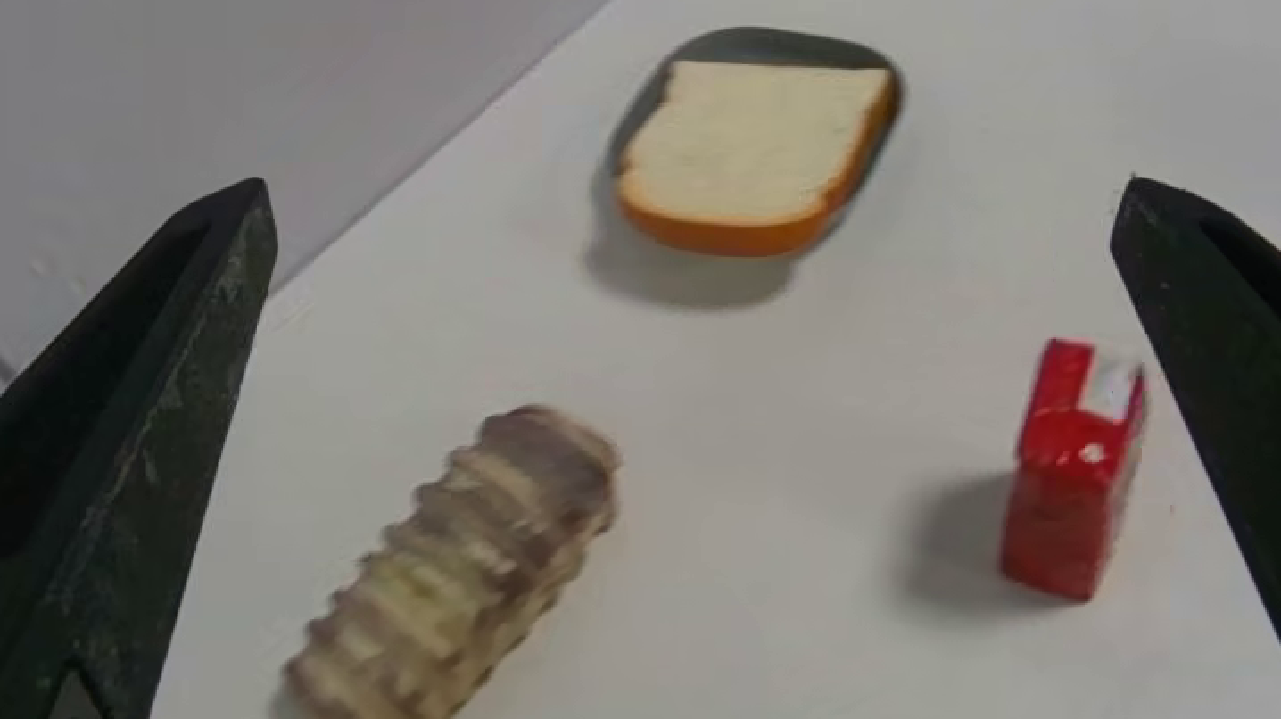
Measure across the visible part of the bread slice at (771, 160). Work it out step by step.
True span ≈ 10.9 cm
Endpoints: (624, 155), (863, 164)
Span in pixels = √((863 - 624)² + (164 - 155)²) = 239 px
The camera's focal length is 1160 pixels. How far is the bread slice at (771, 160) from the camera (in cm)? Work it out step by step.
Depth = focal length · true span / span in pixels = 1160 · 10.9 / 239 = 52.9 cm
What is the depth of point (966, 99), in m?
0.58
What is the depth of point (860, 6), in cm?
64.4
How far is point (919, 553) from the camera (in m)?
0.43
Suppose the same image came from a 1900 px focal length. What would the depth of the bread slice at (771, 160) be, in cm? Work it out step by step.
Depth = focal length · true span / span in pixels = 1900 · 10.9 / 239 = 86.7 cm
